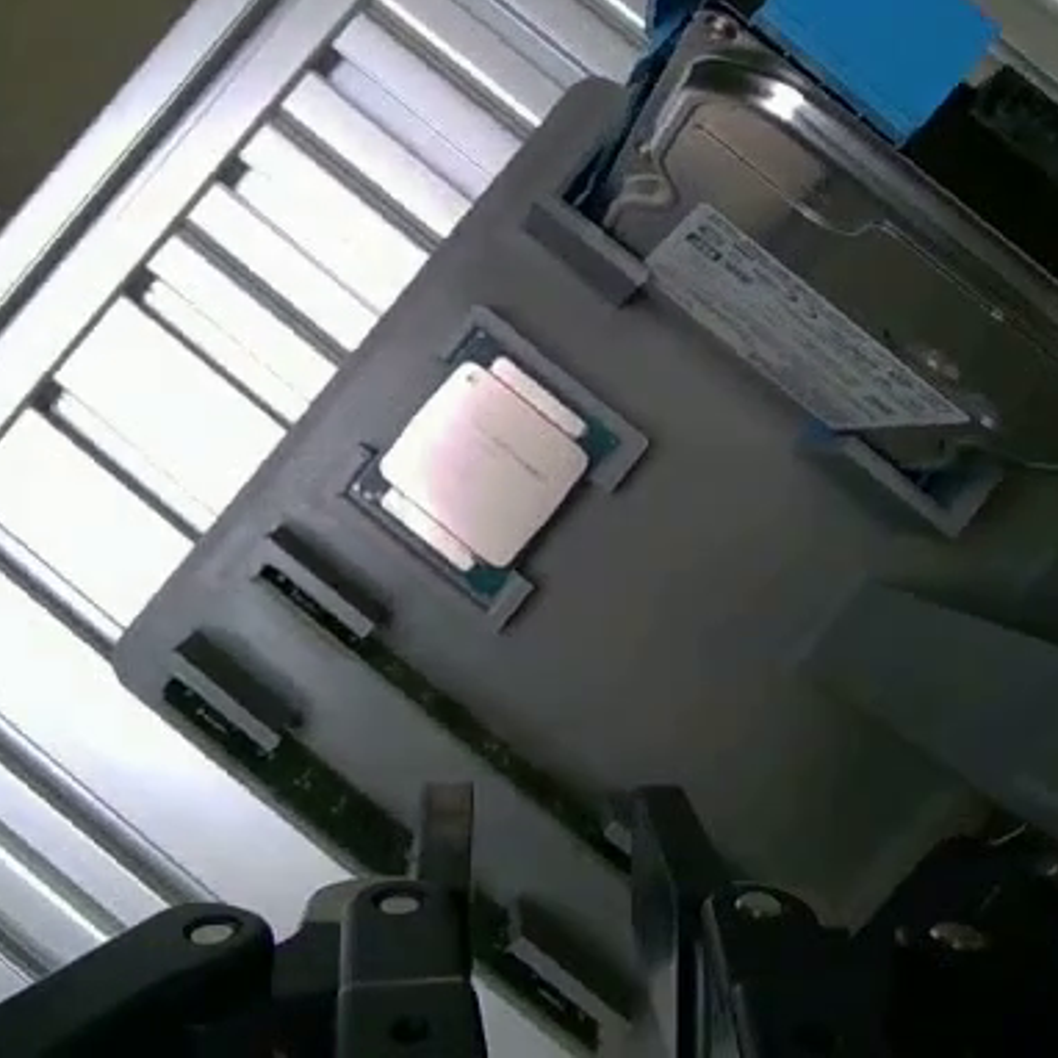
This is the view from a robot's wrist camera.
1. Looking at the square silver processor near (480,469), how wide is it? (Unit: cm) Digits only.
4.3
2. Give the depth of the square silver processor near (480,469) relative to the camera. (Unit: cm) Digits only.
27.5
